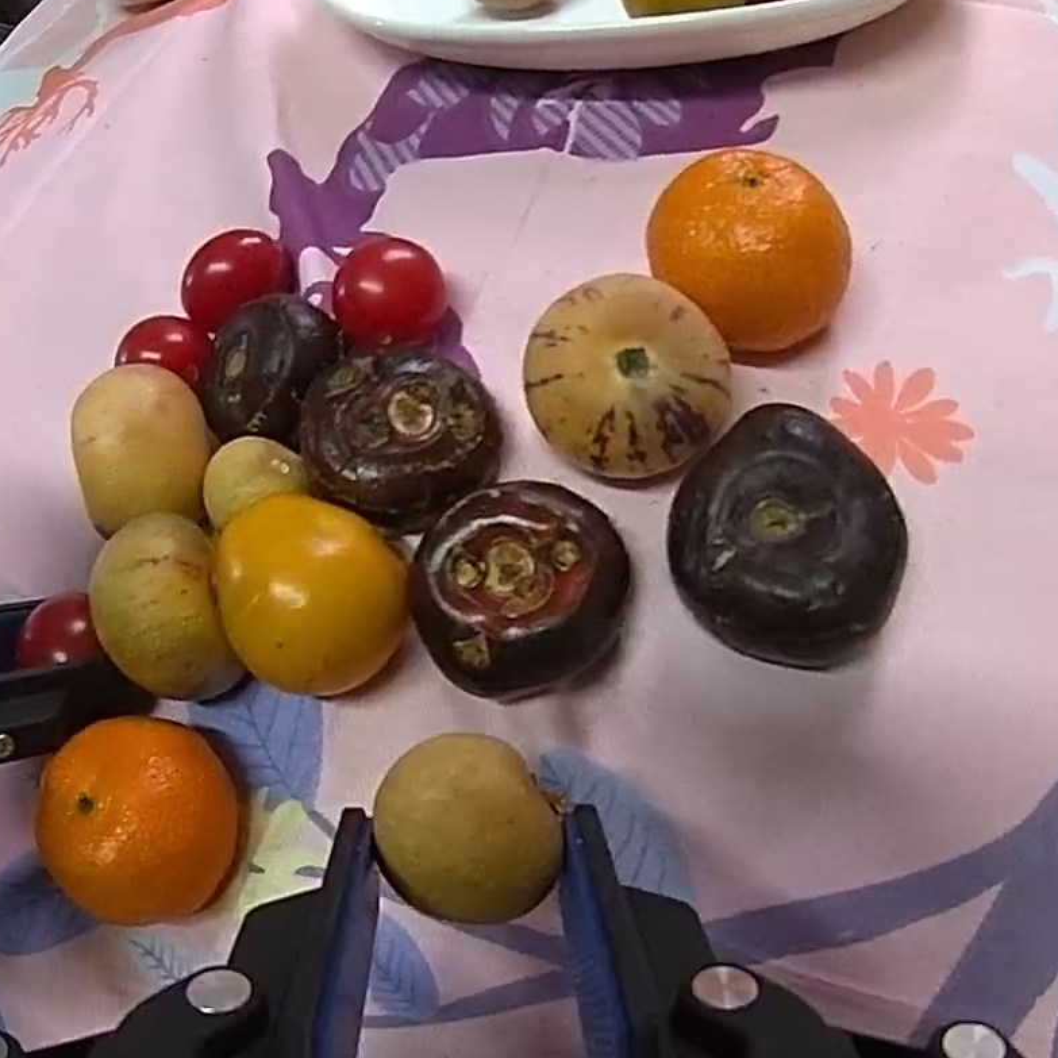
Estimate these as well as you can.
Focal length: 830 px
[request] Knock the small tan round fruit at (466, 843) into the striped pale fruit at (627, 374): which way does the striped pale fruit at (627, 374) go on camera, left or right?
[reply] Right.
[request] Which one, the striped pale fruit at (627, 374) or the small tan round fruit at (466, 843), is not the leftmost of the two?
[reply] The striped pale fruit.
